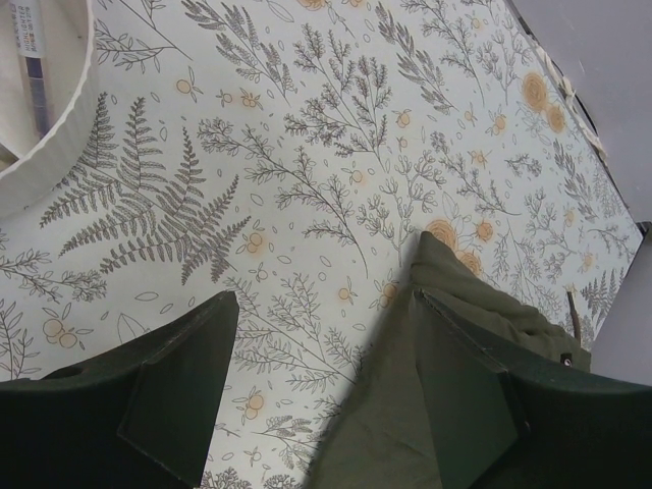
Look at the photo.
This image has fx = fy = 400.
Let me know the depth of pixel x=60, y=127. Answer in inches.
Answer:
5.5
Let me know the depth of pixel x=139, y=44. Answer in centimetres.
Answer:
23.7
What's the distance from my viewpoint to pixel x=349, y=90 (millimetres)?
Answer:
304
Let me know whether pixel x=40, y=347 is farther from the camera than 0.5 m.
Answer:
no
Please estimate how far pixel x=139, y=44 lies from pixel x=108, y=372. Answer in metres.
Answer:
0.229
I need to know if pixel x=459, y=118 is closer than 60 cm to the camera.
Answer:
yes
